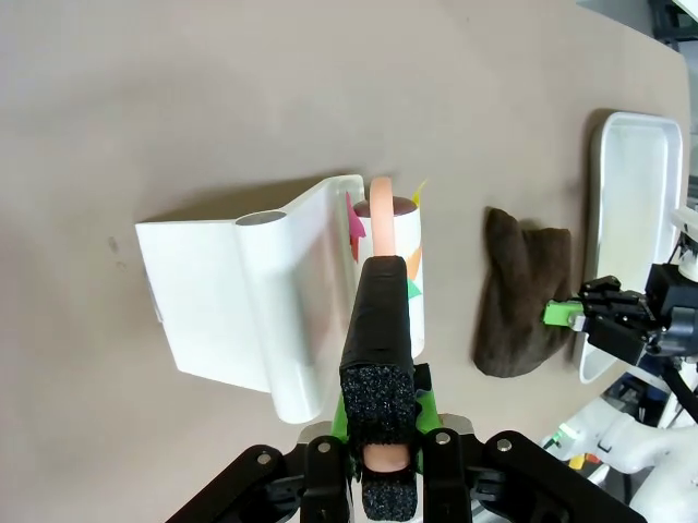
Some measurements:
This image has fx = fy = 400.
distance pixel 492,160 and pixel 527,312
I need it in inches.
5.7 inches
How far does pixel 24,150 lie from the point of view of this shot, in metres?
0.166 metres
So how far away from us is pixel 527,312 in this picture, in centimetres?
34.8 centimetres
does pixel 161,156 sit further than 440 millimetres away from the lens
no
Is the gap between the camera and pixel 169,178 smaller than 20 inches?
yes
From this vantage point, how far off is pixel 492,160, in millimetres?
314 millimetres
